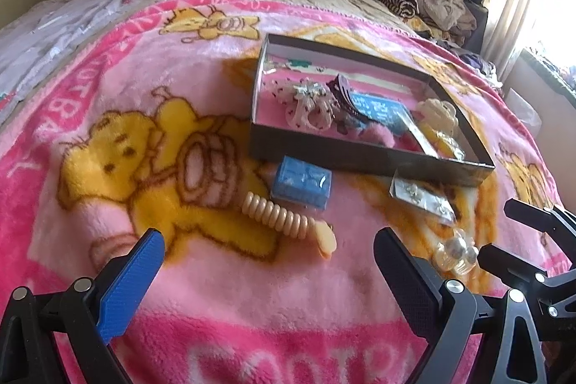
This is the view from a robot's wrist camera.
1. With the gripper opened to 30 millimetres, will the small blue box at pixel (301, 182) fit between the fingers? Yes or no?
No
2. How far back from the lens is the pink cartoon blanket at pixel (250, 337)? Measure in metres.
0.135 metres
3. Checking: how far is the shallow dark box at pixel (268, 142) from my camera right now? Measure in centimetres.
21.9 centimetres
